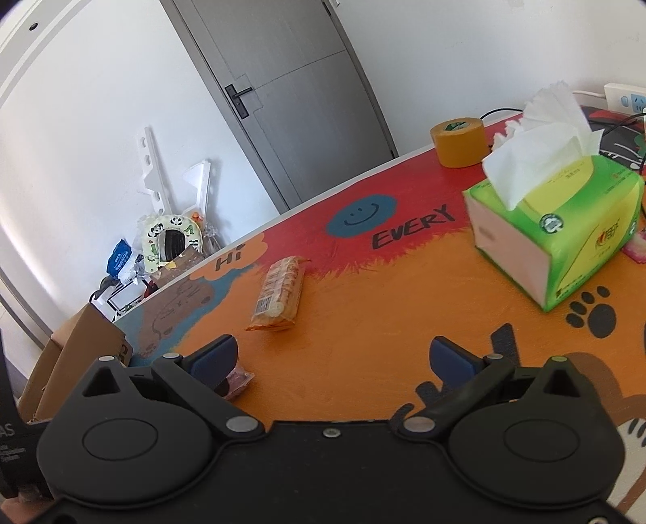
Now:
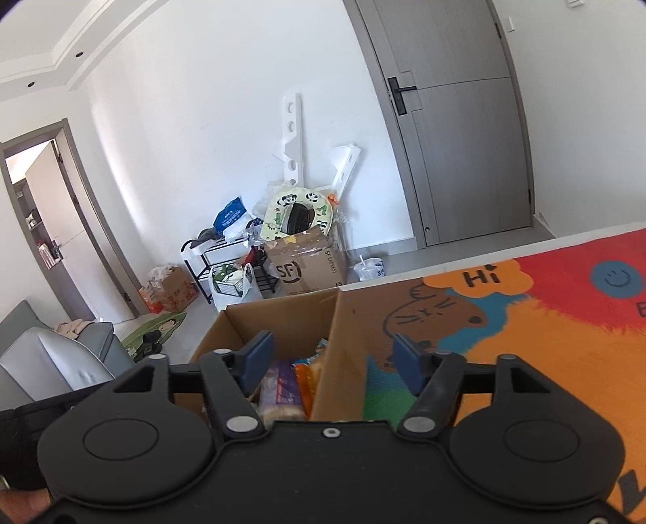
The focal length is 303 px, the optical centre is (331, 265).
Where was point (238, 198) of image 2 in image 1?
[122, 240]
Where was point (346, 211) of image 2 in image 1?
[217, 224]
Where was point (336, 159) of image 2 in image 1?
[192, 178]
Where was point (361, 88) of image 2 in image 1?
[202, 105]
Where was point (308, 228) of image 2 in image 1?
[183, 250]
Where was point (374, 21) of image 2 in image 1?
[203, 37]
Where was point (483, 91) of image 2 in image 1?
[319, 71]
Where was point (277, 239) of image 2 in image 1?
[159, 268]
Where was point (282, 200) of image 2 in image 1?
[151, 231]
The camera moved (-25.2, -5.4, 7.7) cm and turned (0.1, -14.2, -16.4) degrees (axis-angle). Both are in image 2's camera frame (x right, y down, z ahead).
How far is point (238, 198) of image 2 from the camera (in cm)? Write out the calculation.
Match in image 1: (122, 240)
Lens distortion: too large to triangulate
Estimated depth ≈ 192.7 cm
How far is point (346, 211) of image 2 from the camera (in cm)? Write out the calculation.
Match in image 1: (217, 224)
Lens distortion: too large to triangulate
Estimated depth ≈ 187.2 cm
